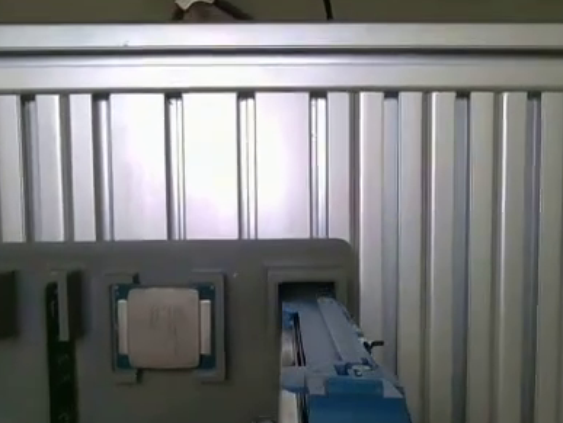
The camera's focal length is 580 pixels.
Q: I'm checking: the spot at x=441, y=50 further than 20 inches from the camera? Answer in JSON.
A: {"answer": false}
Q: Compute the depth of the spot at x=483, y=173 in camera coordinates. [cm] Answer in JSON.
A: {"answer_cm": 32.2}
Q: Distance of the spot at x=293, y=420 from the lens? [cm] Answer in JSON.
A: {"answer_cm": 11.9}
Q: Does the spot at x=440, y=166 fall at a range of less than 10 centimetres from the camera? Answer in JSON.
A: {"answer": false}
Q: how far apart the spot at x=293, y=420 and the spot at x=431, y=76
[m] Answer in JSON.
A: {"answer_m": 0.248}
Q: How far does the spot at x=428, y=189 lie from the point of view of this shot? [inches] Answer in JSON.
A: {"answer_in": 12.7}
